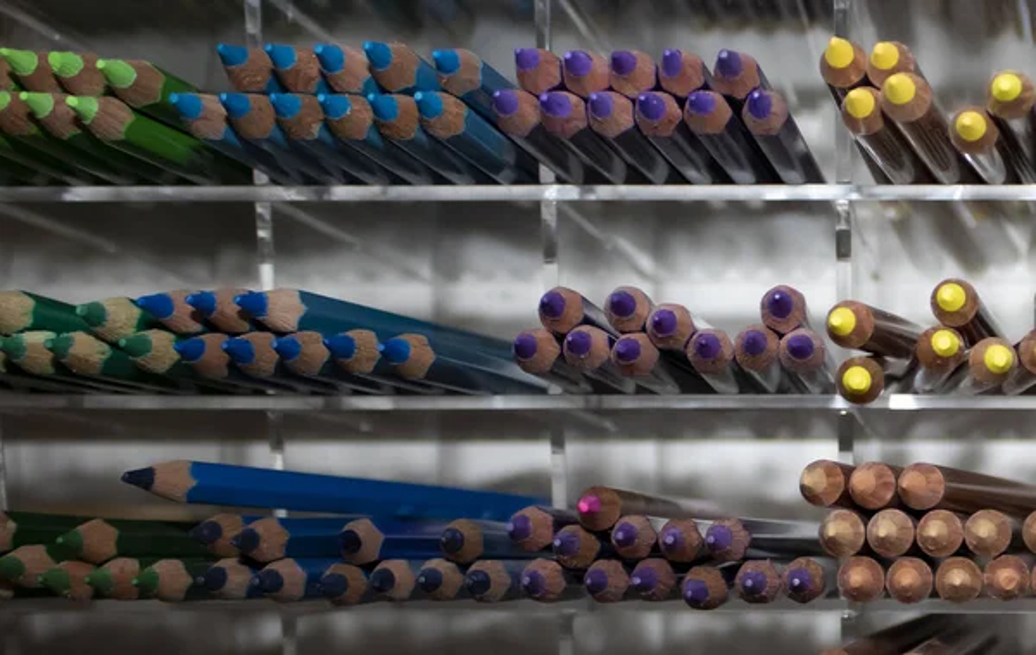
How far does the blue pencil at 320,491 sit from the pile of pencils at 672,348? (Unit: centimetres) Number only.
6.8
